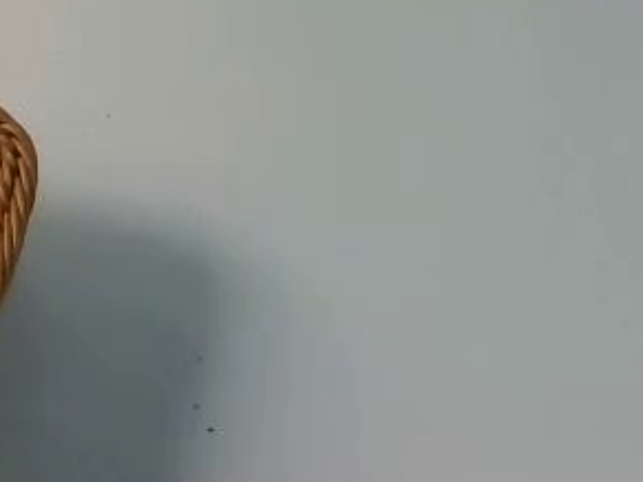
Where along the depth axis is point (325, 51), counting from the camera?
63.5 cm
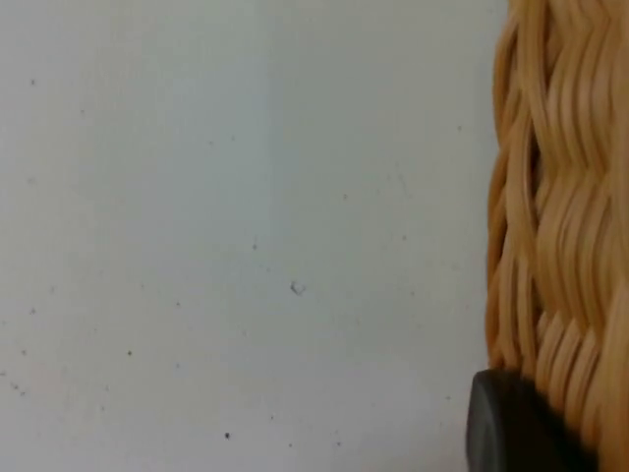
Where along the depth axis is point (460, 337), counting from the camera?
13.6 cm
